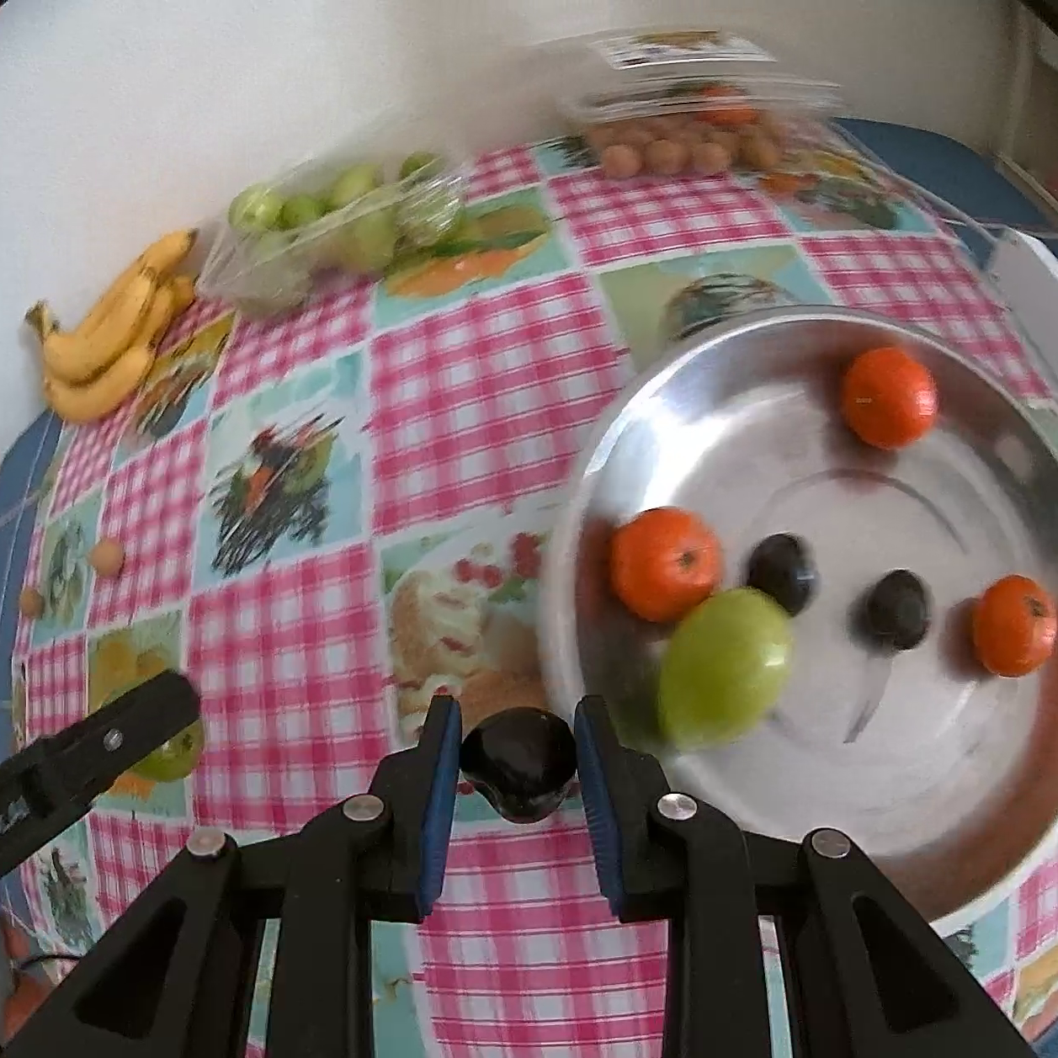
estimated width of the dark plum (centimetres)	2.7
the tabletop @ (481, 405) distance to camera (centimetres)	22.6
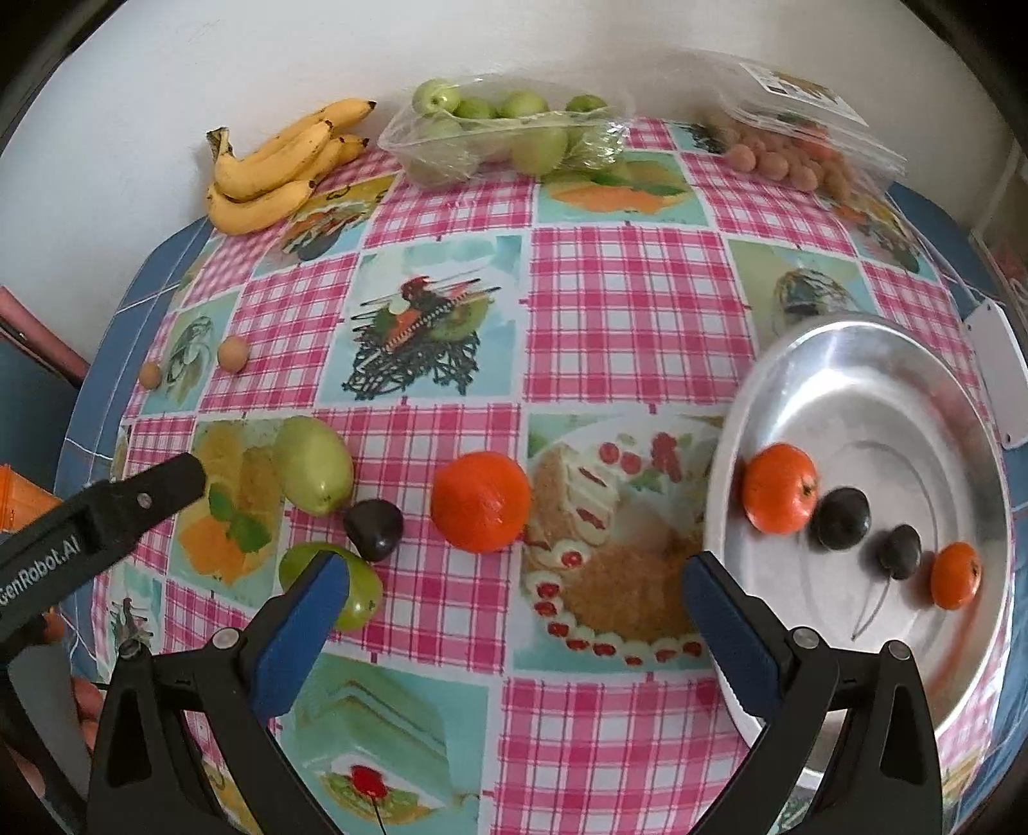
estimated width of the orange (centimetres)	3.8
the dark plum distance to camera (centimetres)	15.8
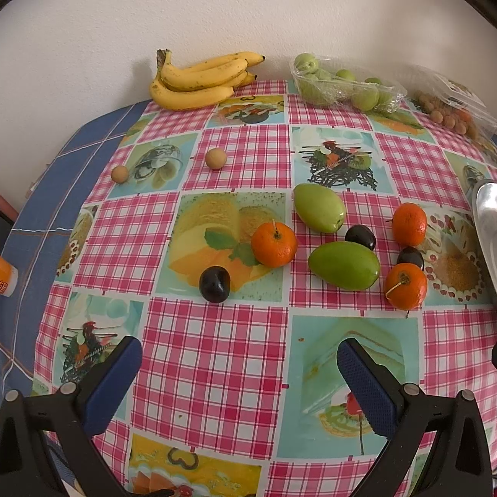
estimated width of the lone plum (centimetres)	2.4
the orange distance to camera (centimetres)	17.7
